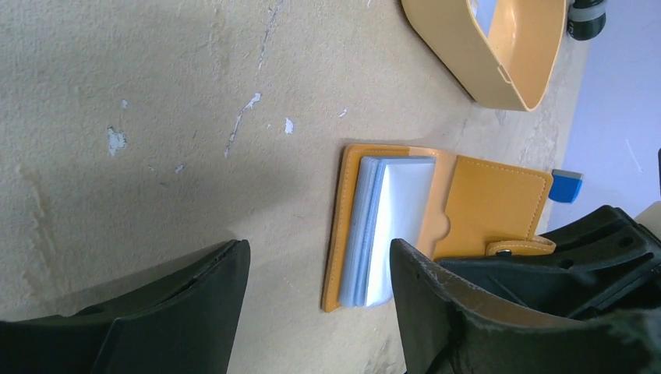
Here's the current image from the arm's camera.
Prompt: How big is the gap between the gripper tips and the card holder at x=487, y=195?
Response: 0.131 meters

